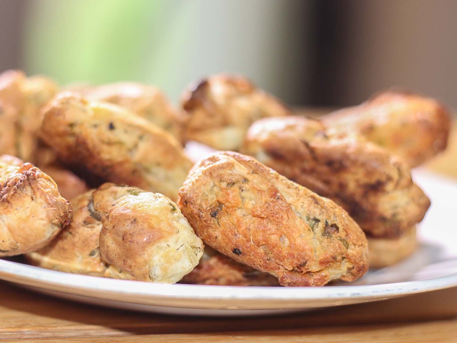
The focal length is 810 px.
- Measure how far the point at (206, 171) and the baked scone at (271, 221) are from each other.
A) 1.2 inches
B) 1.9 inches
C) 0.5 inches
D) 0.8 inches
- A
- I'd like the distance from the camera to the baked scone at (271, 221).
A) 5.9 inches
B) 11.4 inches
C) 3.0 inches
- B
- How far into the scene is the point at (206, 171), counting from the camera?
A) 23.2 inches
B) 11.8 inches
- B
- For my depth test, please say which of the point at (151, 256) and the point at (123, 150) is the farther object.
A) the point at (151, 256)
B) the point at (123, 150)
- B
- The point at (276, 184) — depth?
A) 23.3 inches
B) 11.8 inches
- B
- For the log: distance between the point at (123, 150) and the point at (276, 184)?
A) 2.8 inches
B) 0.9 inches
C) 1.3 inches
D) 1.9 inches
- A
